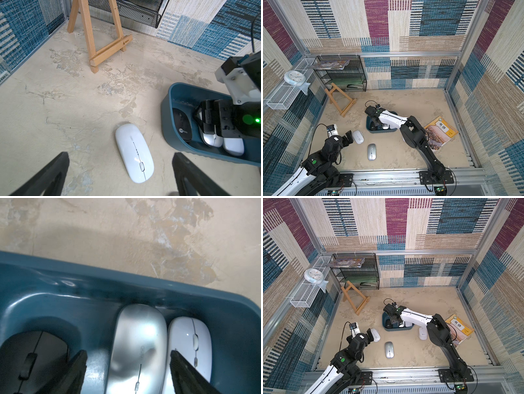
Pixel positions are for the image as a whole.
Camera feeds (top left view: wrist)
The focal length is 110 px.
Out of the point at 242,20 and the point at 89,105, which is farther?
the point at 242,20

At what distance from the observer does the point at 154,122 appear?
300 mm

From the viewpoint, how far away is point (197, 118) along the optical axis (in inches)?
11.38

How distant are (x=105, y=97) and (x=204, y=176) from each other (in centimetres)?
25.7

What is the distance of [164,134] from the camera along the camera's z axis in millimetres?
278

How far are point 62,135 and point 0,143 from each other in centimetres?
10.6

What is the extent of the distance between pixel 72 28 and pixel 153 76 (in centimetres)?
34.0

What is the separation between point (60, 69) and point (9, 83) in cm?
11.9

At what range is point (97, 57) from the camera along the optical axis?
0.28 metres

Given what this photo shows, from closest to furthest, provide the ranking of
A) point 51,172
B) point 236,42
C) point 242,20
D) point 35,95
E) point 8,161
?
point 51,172, point 8,161, point 35,95, point 242,20, point 236,42

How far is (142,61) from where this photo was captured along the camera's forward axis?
41.2 centimetres

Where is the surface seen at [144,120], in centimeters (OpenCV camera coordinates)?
(3.4, 5.6, 29.5)

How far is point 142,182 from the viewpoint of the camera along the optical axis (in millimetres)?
226

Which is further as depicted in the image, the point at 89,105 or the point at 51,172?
the point at 89,105

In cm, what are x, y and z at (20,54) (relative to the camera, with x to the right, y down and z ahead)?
(-36.2, -13.3, 32.9)

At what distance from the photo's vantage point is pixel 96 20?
18.88 inches

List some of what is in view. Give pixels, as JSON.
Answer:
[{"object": "thin black cable", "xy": [251, 34]}]

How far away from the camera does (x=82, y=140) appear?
23.2cm
